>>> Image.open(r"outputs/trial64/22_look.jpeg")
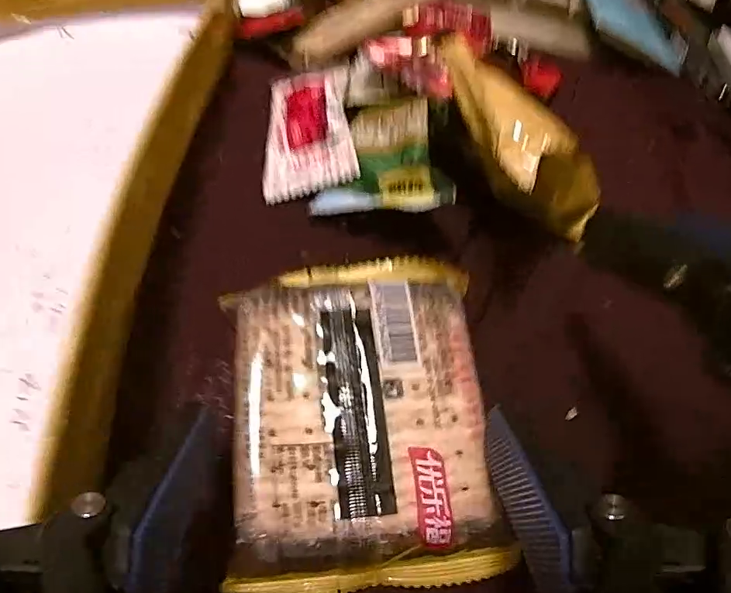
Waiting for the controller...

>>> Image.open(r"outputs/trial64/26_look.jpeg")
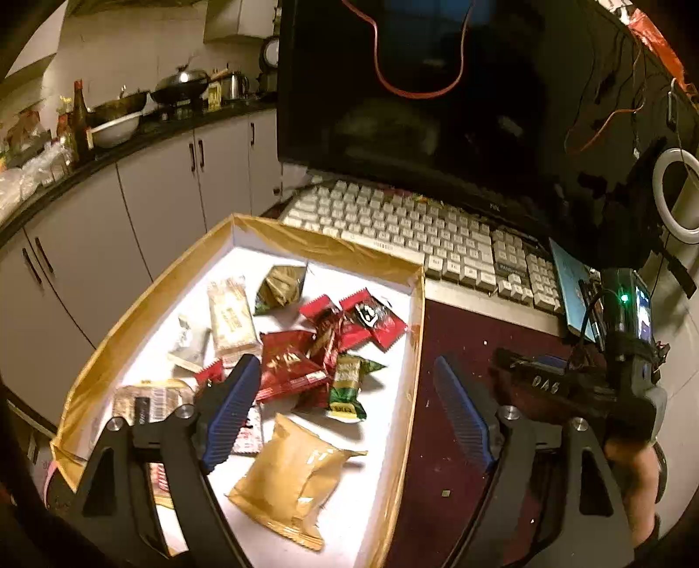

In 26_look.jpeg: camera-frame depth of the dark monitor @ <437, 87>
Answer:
Maybe 0.258 meters.
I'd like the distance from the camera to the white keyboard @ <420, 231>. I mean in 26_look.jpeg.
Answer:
Estimated at 0.337 meters.
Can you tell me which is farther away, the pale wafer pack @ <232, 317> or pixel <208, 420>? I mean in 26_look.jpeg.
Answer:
It would be the pale wafer pack @ <232, 317>.
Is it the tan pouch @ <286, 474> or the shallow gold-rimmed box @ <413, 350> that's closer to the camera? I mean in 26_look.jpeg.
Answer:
Closer: the tan pouch
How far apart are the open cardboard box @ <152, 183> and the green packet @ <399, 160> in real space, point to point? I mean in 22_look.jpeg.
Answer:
Around 0.082 meters.
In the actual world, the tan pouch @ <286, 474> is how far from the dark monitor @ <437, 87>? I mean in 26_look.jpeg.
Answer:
Somewhere around 0.415 meters.
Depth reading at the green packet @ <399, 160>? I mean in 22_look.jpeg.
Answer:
The camera is 0.156 meters from the green packet @ <399, 160>.
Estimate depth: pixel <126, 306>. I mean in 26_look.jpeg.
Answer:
About 0.775 meters from the camera.
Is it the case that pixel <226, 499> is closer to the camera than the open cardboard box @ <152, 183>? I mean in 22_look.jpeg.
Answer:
Yes
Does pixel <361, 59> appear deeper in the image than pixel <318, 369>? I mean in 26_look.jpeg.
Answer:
Yes
